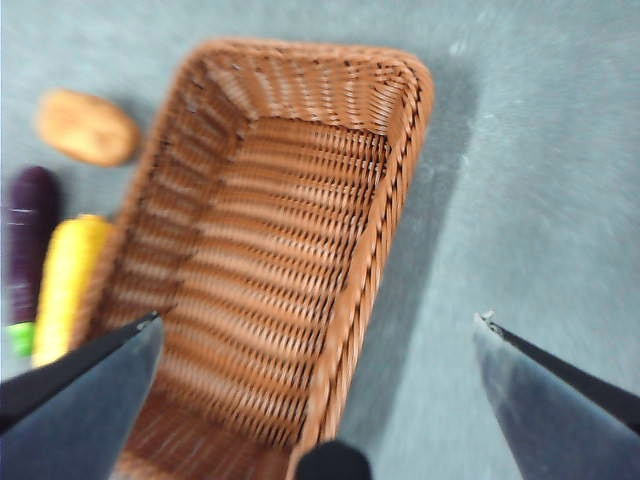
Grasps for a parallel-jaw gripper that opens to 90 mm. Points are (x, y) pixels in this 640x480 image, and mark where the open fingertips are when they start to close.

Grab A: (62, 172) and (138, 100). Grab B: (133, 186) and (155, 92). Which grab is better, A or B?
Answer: A

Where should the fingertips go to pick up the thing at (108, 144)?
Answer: [[82, 176], [116, 95]]

